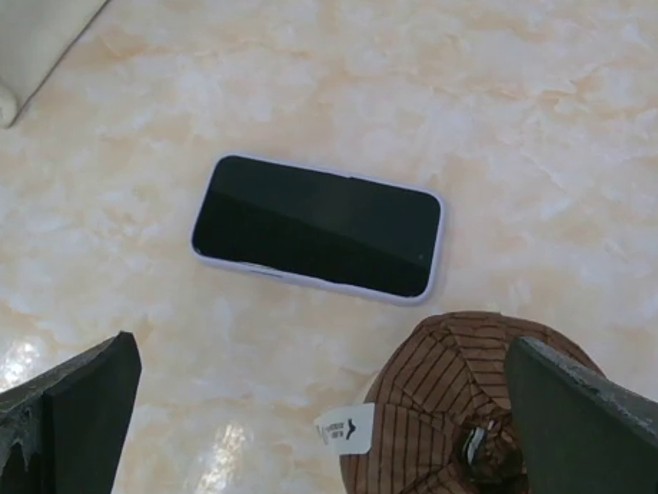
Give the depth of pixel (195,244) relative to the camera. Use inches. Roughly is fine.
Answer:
15 in
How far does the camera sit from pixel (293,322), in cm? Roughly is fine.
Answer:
37 cm
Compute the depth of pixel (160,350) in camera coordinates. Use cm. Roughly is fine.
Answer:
37 cm
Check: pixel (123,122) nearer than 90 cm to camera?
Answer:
Yes
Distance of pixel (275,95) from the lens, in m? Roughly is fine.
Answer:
0.43 m
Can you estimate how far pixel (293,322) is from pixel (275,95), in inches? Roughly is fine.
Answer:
6 in
